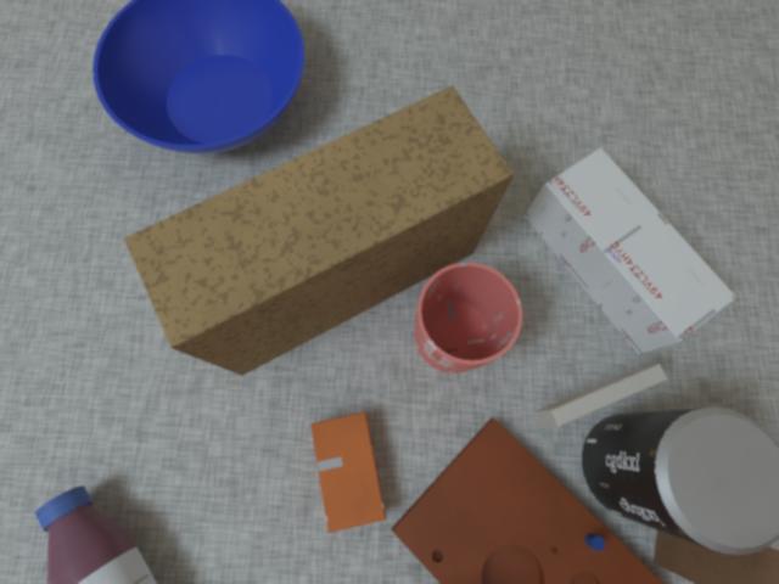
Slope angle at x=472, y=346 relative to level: 0 degrees
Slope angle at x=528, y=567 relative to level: 0 degrees
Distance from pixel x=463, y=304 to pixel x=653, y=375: 143 millimetres
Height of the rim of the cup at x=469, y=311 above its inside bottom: 75 millimetres
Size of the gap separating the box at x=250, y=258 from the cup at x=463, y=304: 17 millimetres
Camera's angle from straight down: 16 degrees
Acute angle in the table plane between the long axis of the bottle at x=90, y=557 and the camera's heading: 39 degrees
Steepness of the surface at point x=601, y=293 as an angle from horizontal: 90 degrees
